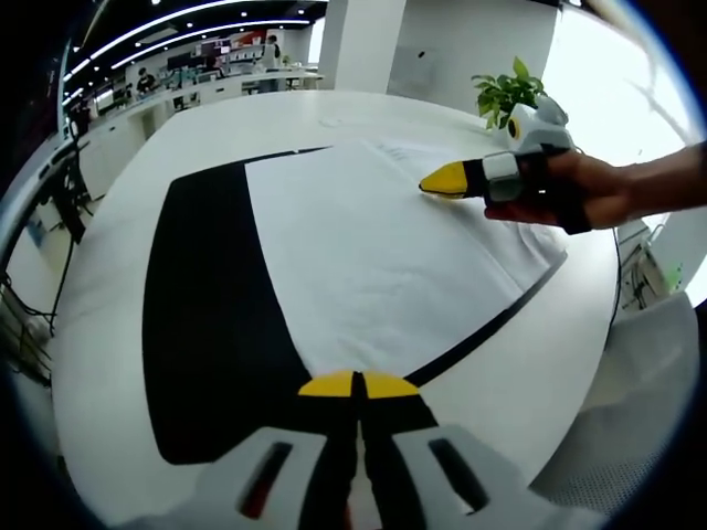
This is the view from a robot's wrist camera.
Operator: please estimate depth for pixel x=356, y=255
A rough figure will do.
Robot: 178 mm
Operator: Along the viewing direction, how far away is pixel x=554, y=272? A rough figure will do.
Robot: 215 mm
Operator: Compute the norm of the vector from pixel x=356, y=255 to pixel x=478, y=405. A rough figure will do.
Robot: 141 mm
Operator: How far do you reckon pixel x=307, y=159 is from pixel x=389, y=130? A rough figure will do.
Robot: 248 mm
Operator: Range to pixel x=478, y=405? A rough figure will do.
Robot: 115 mm
